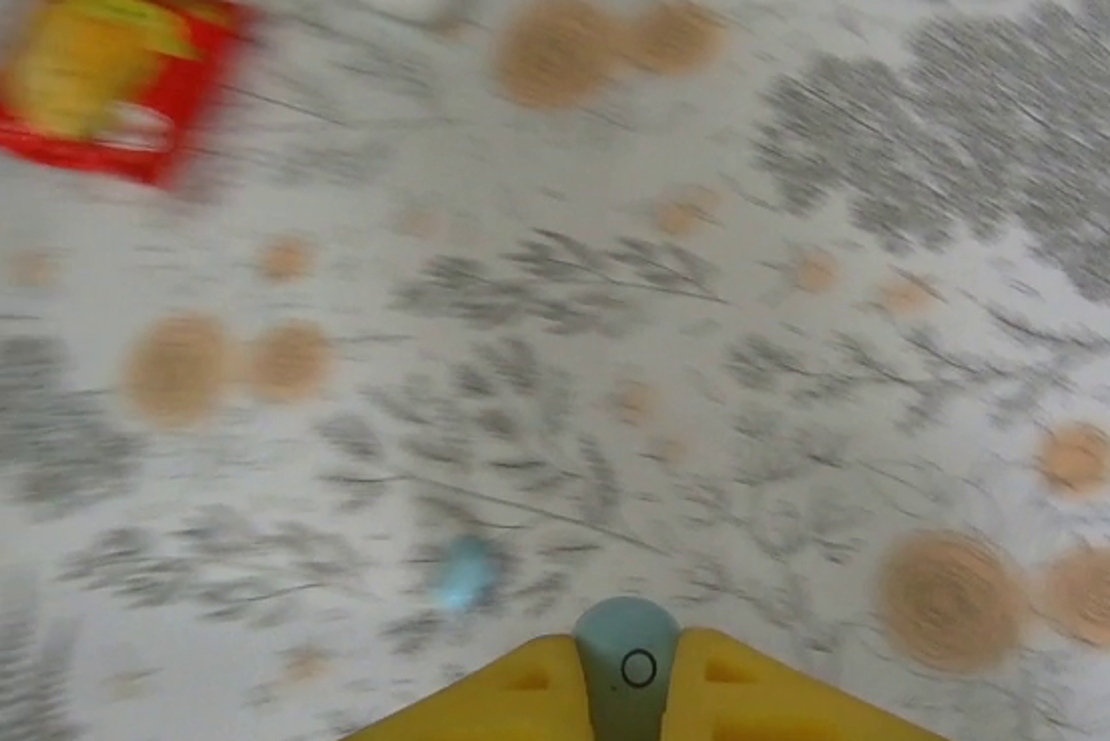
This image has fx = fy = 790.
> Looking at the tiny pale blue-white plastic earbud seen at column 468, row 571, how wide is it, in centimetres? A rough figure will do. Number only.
2
